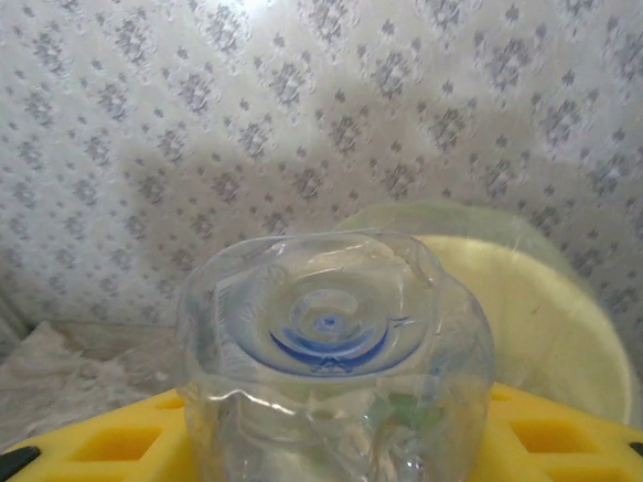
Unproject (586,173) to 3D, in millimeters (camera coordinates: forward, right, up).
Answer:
(473, 296, 75)

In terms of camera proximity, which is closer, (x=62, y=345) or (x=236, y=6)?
(x=236, y=6)

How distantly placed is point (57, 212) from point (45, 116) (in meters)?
0.170

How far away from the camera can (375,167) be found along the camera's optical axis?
0.522 m

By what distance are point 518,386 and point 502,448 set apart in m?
0.429

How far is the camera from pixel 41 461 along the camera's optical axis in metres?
0.061

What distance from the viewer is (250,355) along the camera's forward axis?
0.075m

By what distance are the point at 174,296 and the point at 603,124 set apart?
0.668 metres

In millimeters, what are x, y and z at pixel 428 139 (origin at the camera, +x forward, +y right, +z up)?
(487, 122, 116)

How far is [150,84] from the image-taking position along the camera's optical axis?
0.516 metres

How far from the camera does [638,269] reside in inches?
21.01

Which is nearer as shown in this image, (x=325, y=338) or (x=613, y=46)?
(x=325, y=338)

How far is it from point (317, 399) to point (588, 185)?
521 millimetres

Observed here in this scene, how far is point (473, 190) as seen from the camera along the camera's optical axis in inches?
20.24

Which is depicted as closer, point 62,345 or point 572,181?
point 572,181

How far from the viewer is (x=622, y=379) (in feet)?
0.892

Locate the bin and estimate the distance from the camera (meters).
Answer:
[547, 314], 0.376 meters

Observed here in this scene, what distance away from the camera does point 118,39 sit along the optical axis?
489 mm
